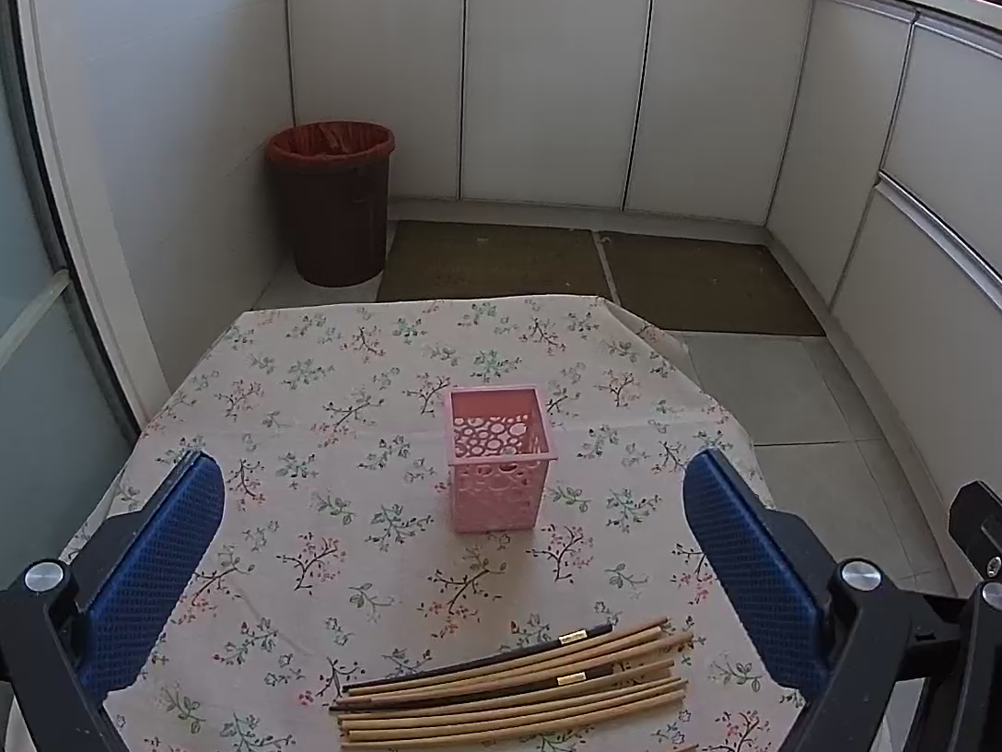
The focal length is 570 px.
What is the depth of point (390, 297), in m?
1.176
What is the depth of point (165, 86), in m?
0.701
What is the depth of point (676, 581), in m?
0.400
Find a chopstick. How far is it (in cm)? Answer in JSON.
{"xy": [582, 635], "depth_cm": 36.4}
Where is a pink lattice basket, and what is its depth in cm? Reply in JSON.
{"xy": [500, 440], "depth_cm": 44.9}
